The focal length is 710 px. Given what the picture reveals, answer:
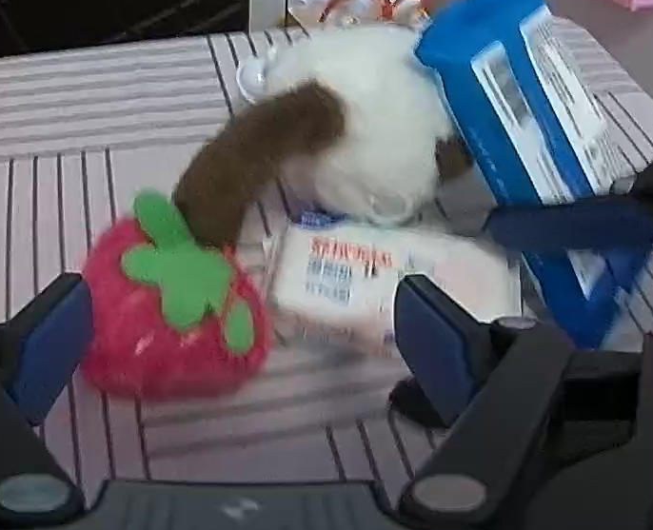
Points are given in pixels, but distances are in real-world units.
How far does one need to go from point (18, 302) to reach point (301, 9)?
1.023 metres

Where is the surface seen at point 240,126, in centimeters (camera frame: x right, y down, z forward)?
(-2.5, -4.0, 20.3)

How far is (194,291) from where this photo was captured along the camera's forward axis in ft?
0.649

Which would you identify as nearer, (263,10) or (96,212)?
(96,212)

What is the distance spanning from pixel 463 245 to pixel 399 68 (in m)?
0.063

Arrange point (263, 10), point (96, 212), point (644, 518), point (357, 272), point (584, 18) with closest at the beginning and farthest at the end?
point (644, 518) < point (357, 272) < point (96, 212) < point (584, 18) < point (263, 10)

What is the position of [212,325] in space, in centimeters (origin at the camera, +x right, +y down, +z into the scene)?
(-3.1, 1.7, 19.6)

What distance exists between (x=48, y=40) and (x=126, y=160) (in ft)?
1.912

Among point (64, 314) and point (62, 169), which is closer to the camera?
point (64, 314)

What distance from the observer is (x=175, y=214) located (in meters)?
0.204

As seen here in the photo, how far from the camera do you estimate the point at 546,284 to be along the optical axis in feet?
0.773

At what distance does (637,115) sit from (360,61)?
194 mm

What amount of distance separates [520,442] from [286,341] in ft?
0.538

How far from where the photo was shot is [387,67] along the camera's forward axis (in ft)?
0.732

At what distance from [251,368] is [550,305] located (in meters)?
0.106

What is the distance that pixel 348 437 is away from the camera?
0.710 feet

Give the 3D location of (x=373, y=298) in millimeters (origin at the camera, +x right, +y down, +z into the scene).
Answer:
(15, 11, 224)

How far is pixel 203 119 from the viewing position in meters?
0.298

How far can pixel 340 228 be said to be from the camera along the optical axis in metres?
0.238

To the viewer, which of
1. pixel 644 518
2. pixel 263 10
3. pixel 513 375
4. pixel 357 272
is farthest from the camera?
pixel 263 10

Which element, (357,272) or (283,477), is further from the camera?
(357,272)

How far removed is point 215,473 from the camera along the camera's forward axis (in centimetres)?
20.3

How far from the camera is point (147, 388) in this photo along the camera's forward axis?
19.8cm
